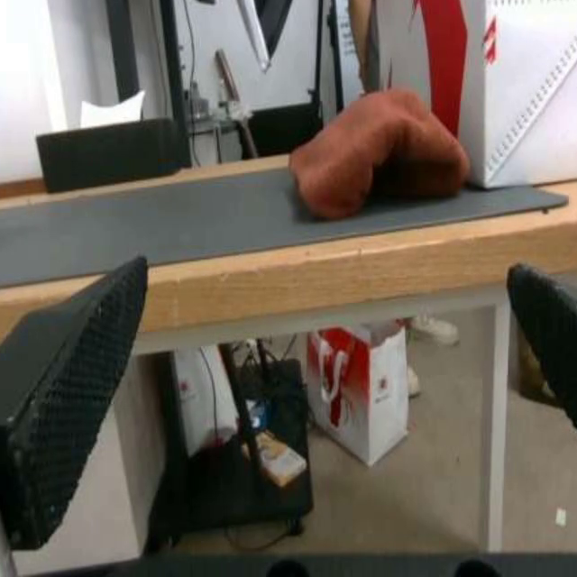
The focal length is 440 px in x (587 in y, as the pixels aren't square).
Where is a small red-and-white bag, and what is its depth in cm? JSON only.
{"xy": [355, 388], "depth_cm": 131.8}
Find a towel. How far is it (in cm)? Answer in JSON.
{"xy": [379, 161], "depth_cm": 32.9}
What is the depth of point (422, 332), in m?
1.950
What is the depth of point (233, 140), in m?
2.499
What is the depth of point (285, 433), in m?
1.350
